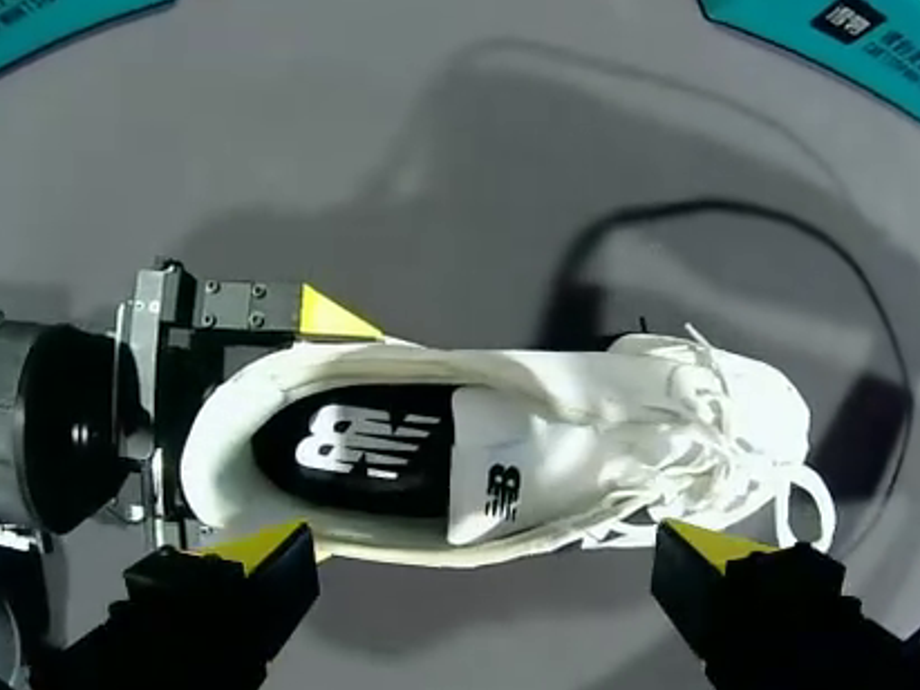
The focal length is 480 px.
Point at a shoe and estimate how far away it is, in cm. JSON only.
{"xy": [421, 458], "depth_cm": 19.7}
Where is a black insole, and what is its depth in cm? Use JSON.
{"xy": [363, 446], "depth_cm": 19.3}
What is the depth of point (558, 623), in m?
0.246
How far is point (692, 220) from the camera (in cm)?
26.2
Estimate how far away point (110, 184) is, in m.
0.209
